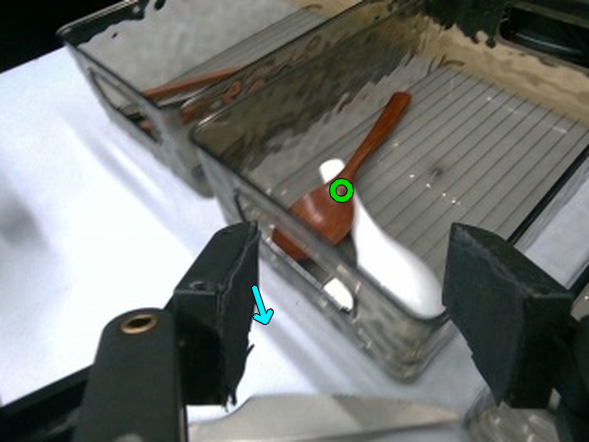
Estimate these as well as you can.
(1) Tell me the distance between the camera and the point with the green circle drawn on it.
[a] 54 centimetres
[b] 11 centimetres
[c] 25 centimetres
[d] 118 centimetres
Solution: [c] 25 centimetres
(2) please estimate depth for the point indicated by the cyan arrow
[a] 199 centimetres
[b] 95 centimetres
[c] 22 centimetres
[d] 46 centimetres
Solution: [c] 22 centimetres
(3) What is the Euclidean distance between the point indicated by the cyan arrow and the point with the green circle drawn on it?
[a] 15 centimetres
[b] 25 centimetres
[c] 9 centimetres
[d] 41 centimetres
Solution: [c] 9 centimetres
